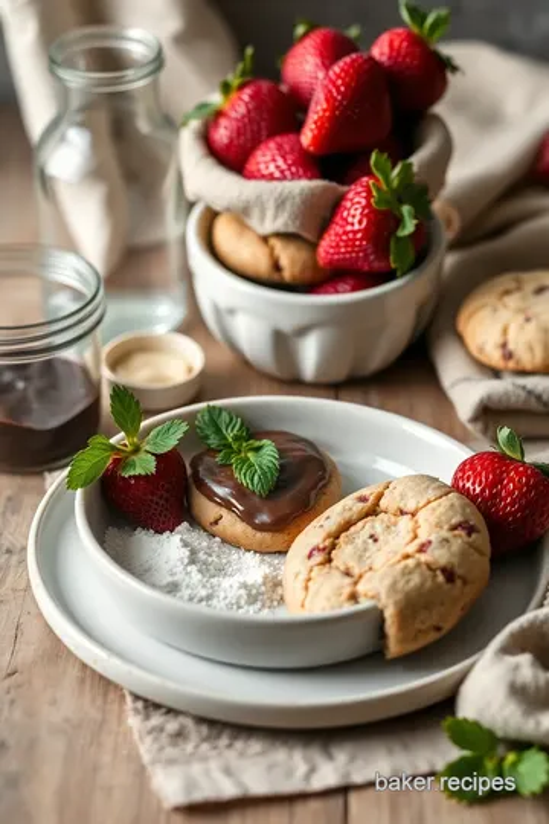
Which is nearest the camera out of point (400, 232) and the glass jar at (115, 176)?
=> point (400, 232)
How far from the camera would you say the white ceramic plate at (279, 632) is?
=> 83.3 centimetres
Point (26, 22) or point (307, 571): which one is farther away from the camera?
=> point (26, 22)
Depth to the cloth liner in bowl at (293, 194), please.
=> 98.6 centimetres
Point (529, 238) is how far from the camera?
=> 110.0 centimetres
